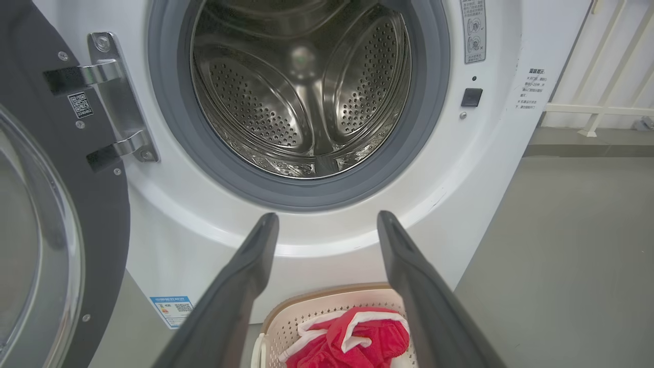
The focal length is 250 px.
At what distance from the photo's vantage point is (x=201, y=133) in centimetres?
30.1

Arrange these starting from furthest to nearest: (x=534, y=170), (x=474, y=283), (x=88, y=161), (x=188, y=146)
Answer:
(x=534, y=170)
(x=474, y=283)
(x=188, y=146)
(x=88, y=161)

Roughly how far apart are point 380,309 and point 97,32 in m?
0.51

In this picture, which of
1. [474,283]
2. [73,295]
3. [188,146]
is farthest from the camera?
[474,283]

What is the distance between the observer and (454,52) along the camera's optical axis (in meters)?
0.27

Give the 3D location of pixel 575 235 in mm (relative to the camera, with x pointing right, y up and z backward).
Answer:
(767, -181, -731)

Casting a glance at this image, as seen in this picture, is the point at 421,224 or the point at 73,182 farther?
the point at 421,224

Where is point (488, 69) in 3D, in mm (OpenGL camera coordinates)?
(187, 124, -281)

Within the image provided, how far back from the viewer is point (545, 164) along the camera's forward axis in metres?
1.11

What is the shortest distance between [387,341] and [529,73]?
432 mm

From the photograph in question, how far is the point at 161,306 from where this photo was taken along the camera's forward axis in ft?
1.43

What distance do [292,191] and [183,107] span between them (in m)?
0.17

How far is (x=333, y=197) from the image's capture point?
36.1 cm

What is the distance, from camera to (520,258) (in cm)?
66.1

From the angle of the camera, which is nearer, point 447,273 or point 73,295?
point 73,295

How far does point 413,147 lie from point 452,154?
0.06 m

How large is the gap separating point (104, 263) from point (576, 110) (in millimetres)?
1826

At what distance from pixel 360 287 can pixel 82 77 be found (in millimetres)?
461

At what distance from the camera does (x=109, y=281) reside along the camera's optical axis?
249mm

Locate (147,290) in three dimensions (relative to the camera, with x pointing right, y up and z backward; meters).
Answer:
(-0.302, -0.193, -0.411)

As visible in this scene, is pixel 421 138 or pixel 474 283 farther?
pixel 474 283

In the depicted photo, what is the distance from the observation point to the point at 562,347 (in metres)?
0.47

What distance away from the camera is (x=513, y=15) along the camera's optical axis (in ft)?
0.80
